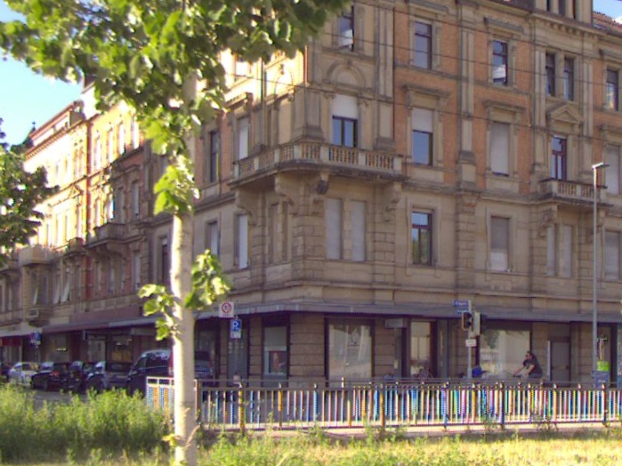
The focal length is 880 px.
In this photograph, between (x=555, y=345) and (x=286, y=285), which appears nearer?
(x=286, y=285)

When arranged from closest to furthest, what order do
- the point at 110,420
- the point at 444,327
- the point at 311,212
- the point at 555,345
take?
the point at 110,420 < the point at 311,212 < the point at 444,327 < the point at 555,345

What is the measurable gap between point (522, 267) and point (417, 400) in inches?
904

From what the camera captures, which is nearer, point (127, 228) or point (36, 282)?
point (127, 228)

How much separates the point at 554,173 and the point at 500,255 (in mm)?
4125

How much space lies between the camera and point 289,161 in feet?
106

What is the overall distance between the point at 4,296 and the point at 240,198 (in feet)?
139

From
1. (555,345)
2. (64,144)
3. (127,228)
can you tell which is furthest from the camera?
(64,144)

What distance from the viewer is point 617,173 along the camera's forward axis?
138ft

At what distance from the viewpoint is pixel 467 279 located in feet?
120

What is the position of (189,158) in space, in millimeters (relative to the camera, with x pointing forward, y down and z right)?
(4598, -356, -612)

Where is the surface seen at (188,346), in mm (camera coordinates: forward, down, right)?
(4733, 589, -662)

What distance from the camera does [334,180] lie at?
112 ft

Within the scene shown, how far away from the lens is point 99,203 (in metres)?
52.6

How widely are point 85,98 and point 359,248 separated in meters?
29.6

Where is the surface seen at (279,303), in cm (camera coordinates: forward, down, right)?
(3059, 238, -107)

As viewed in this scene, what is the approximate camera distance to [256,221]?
35.8 meters

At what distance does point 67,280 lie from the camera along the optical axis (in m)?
57.6

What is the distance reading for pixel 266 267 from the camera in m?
35.4

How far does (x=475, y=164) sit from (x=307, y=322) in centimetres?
1065

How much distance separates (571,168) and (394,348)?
11844 millimetres

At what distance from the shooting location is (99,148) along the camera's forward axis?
174 ft
